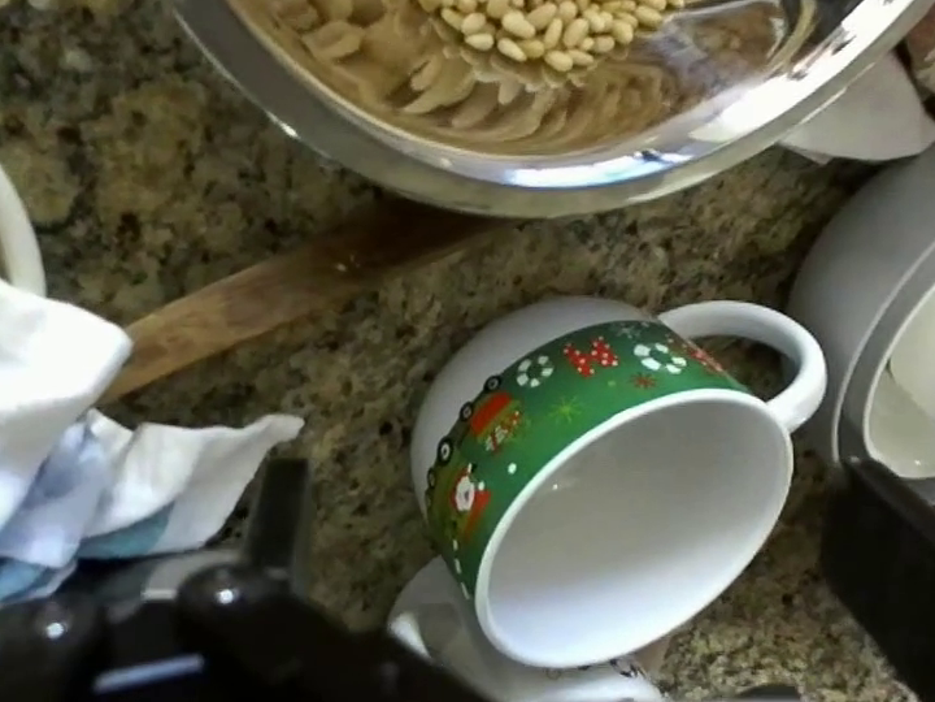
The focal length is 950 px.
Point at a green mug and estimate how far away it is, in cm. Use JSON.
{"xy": [549, 425], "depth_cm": 27.9}
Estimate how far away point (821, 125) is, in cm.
33.4
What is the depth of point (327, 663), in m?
0.094
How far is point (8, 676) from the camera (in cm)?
9.7
